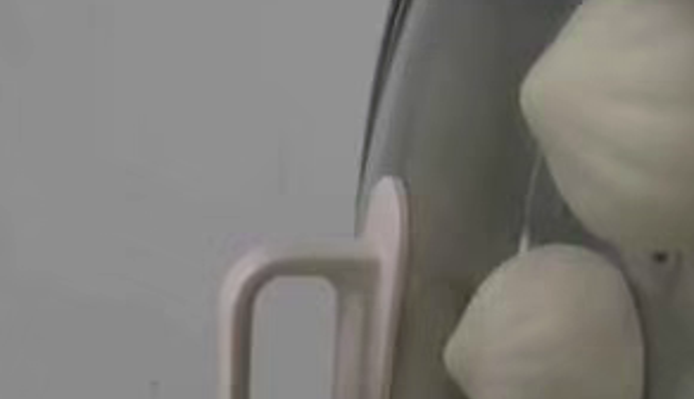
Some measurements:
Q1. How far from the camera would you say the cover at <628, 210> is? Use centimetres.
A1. Roughly 21.6 cm

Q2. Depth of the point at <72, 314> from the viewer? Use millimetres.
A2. Roughly 473 mm

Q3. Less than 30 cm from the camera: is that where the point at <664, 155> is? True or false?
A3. True

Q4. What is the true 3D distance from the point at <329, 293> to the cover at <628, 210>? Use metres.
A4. Roughly 0.311 m

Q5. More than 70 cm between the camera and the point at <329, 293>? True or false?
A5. False

